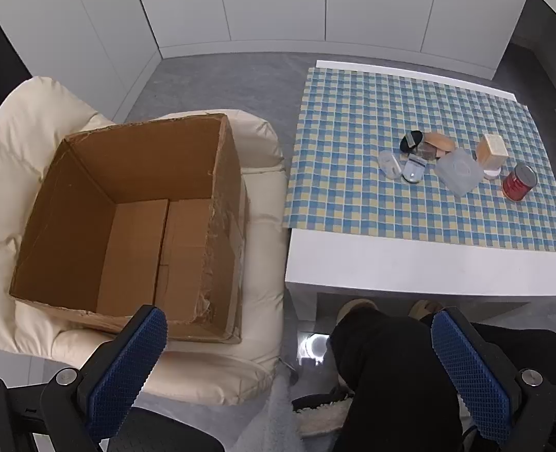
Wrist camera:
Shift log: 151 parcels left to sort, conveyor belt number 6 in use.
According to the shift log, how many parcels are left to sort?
151 parcels
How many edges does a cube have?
A cube has twelve edges.
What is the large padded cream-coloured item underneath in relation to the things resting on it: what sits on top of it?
An open cardboard box
Say which is more distant from the camera: the checked cloth near (352,117) or the tan box near (492,150).
the checked cloth
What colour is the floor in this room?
Grey
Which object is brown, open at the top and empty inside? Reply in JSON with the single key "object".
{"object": "cardboard box"}
